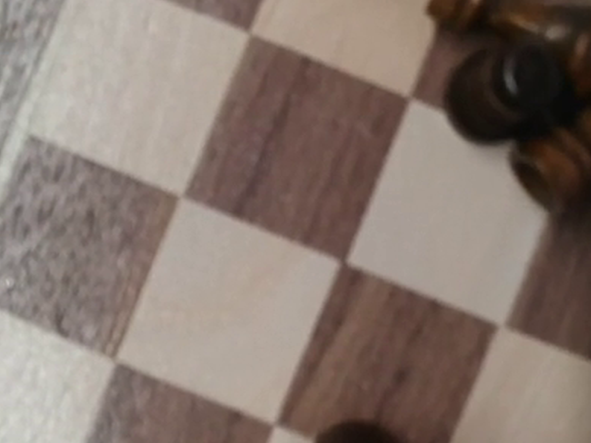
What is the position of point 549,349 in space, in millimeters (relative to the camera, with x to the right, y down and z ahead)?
(45, 23, 132)

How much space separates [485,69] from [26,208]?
8.0 centimetres

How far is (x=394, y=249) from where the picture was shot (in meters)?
0.132

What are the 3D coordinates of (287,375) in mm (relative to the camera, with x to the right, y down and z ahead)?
(-1, 26, 132)

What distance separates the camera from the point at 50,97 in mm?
132

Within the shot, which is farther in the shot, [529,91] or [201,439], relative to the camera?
[201,439]

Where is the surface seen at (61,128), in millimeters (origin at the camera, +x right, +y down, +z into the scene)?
(-41, -16, 132)

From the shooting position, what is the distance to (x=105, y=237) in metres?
0.132

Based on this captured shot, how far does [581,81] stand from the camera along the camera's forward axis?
0.118 meters

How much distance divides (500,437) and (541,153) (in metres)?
0.051

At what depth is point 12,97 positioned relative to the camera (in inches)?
5.20

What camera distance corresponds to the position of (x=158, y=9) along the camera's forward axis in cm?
13.2

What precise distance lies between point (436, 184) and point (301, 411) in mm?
46

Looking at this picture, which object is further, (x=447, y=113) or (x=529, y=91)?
(x=447, y=113)

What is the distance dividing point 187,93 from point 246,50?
0.041 feet

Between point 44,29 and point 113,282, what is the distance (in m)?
0.046

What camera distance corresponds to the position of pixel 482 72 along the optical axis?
11.0cm

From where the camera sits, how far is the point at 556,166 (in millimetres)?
115

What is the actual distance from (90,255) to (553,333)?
0.082 m

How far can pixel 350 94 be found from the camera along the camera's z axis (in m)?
0.132

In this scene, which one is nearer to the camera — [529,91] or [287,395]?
[529,91]
